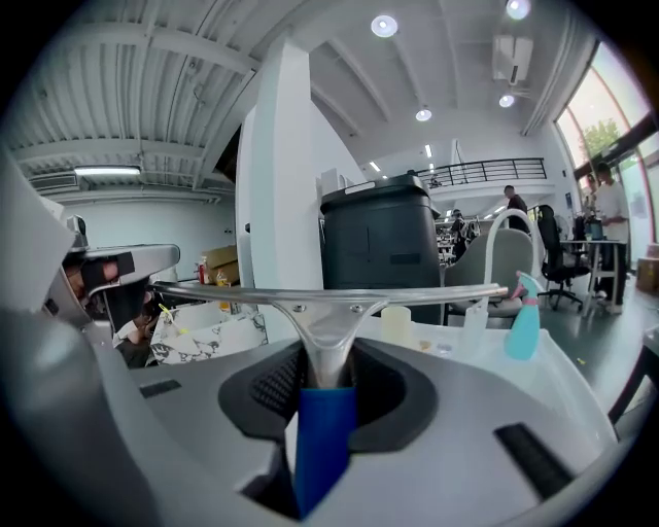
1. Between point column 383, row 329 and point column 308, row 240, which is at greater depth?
point column 308, row 240
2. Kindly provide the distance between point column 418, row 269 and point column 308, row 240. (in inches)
18.1 in
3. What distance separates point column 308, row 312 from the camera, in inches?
4.3 in
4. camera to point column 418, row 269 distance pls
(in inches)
21.9 in
